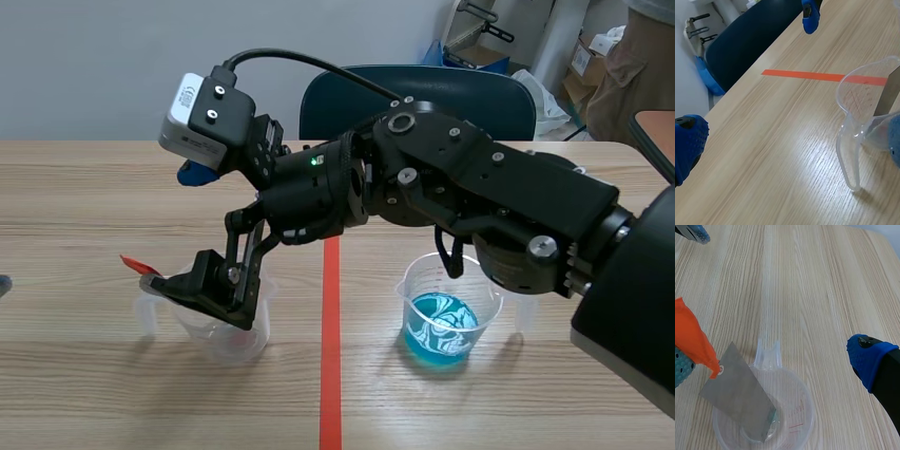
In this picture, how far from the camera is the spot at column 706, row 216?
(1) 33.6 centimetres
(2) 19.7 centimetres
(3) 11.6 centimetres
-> 1
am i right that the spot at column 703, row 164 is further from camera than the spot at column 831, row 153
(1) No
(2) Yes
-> 2
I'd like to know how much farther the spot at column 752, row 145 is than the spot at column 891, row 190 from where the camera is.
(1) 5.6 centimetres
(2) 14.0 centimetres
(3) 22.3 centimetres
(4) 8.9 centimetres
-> 2
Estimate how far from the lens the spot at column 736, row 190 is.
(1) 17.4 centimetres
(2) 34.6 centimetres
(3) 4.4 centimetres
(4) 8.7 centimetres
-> 2
